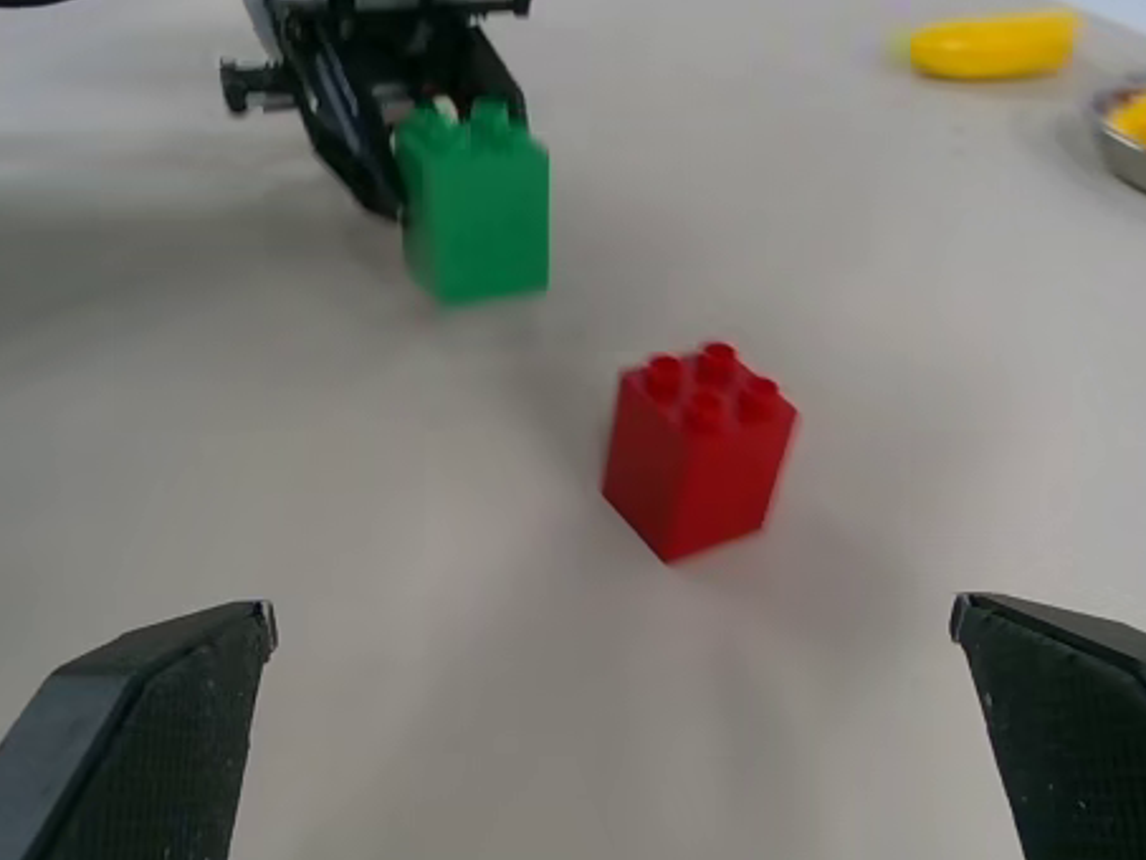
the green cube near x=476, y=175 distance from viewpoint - 28 cm
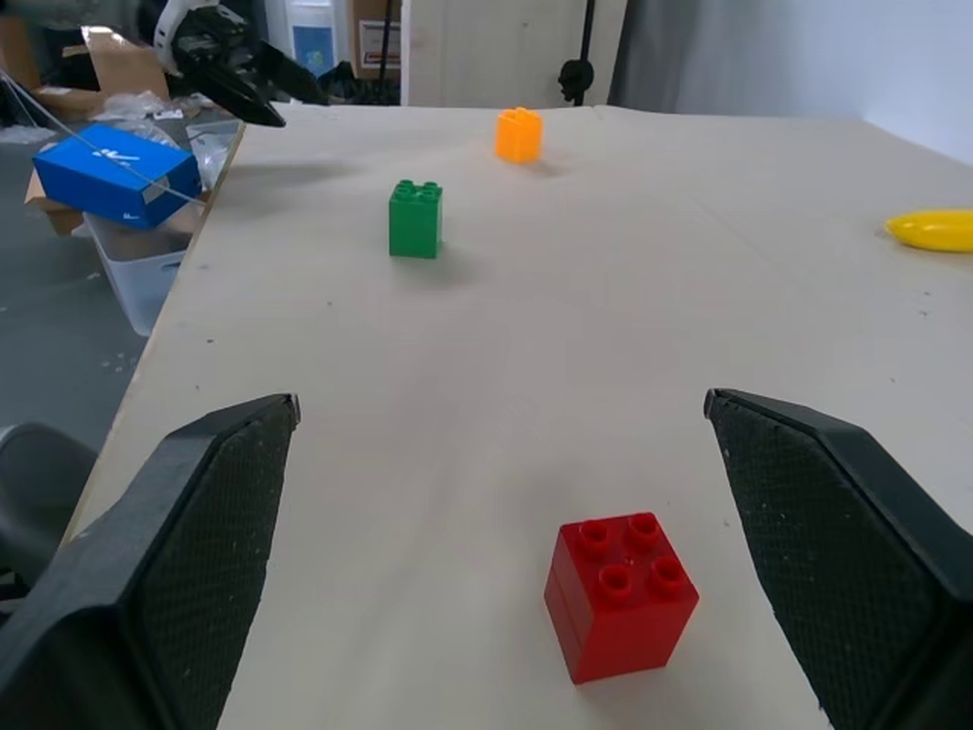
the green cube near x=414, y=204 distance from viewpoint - 37 cm
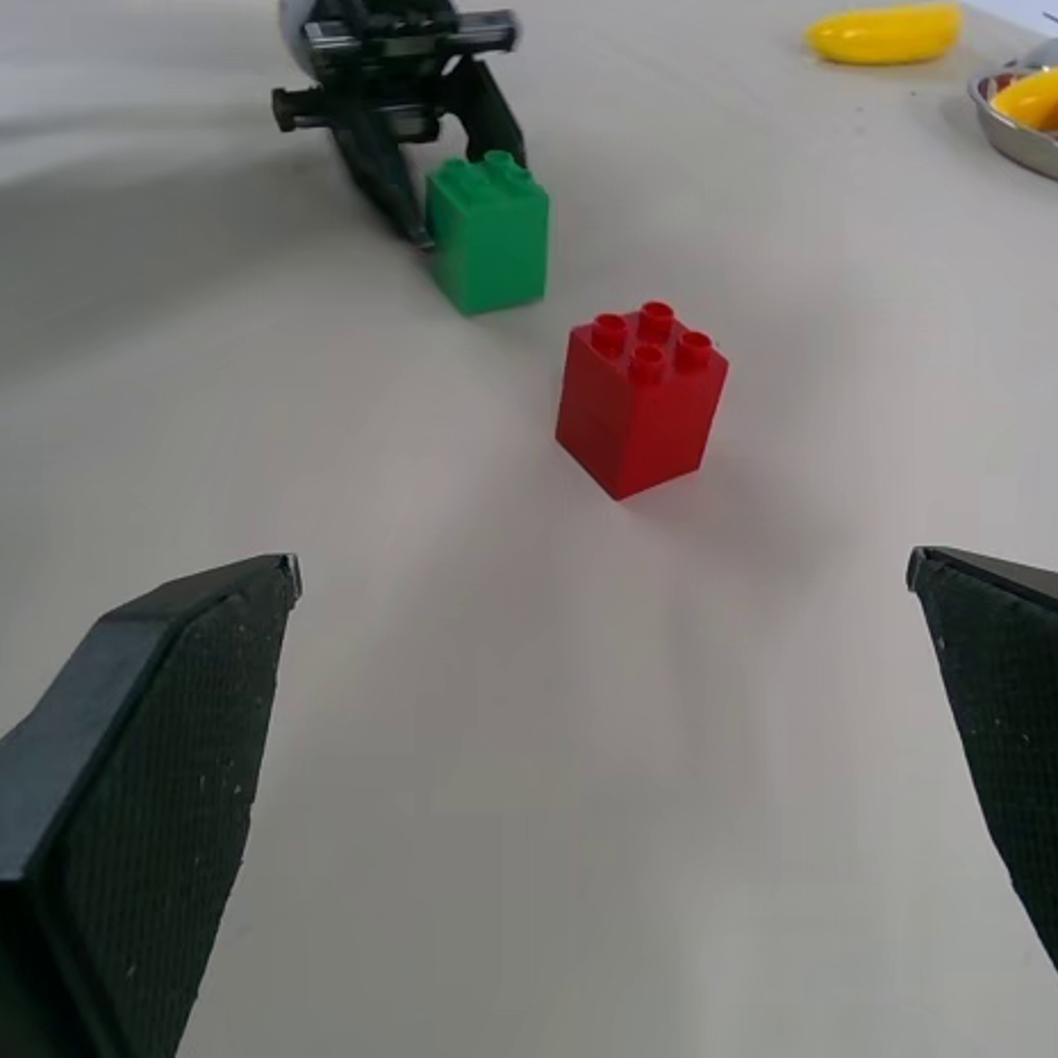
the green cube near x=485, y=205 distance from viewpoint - 28 cm
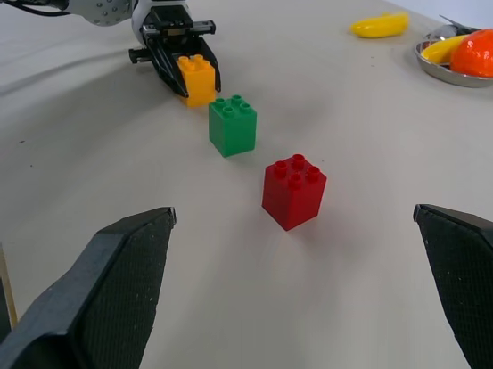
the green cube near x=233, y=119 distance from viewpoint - 29 cm
